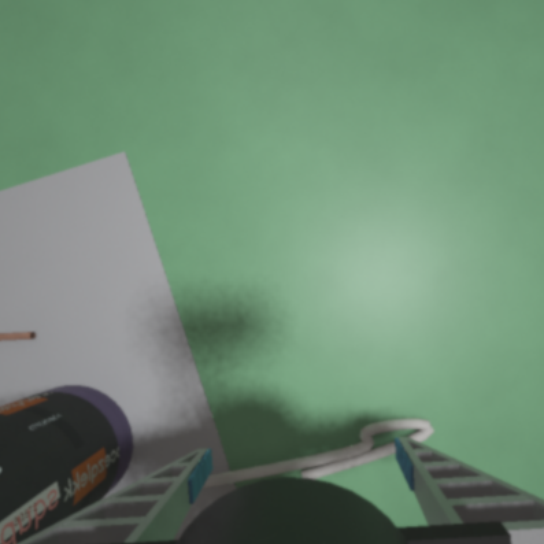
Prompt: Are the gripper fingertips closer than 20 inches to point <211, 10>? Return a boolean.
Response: true

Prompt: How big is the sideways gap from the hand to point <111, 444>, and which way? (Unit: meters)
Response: left: 0.102 meters

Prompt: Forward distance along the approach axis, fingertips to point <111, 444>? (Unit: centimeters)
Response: roughly 2.6 centimeters

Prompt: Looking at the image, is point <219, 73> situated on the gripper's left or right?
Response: left

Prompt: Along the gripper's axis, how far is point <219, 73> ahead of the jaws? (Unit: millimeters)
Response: roughly 54 millimeters

